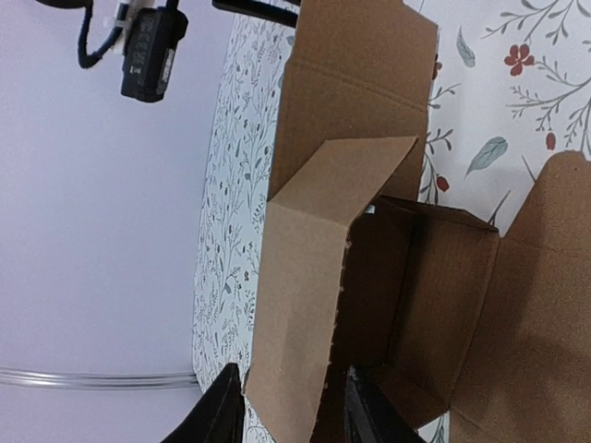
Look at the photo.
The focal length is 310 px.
Operator: Estimate the camera's range to pixel column 85, row 213.
Robot: roughly 23.1 inches
Operator: Estimate the camera's range to pixel column 500, row 274.
Robot: roughly 5.1 inches
Operator: Estimate the camera's range to pixel column 91, row 209.
Robot: roughly 23.3 inches
Operator: Estimate the camera's range to pixel column 355, row 80.
Robot: roughly 5.8 inches
Operator: Estimate the camera's range to pixel column 394, row 55.
Robot: roughly 6.2 inches
Operator: Estimate the camera's range to pixel column 467, row 49.
Robot: roughly 6.0 inches
Operator: Can you tell how far pixel column 209, row 84 is from the camera?
Robot: roughly 26.0 inches
